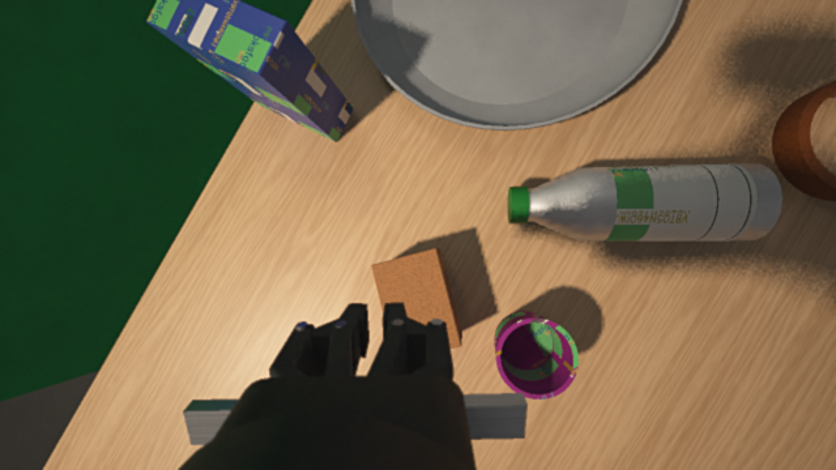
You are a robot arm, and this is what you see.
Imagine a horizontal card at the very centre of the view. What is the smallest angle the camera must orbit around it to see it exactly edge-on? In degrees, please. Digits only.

82

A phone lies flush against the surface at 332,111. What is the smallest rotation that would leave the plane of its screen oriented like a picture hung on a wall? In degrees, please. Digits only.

0

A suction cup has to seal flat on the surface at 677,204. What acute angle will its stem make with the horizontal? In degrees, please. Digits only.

81

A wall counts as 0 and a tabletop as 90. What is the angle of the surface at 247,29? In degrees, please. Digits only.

90

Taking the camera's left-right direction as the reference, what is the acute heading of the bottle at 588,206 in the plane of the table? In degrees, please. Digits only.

0

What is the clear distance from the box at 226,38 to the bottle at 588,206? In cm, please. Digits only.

16.0

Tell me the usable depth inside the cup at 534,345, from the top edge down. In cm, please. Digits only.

4.9

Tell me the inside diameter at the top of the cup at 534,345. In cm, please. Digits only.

5.0

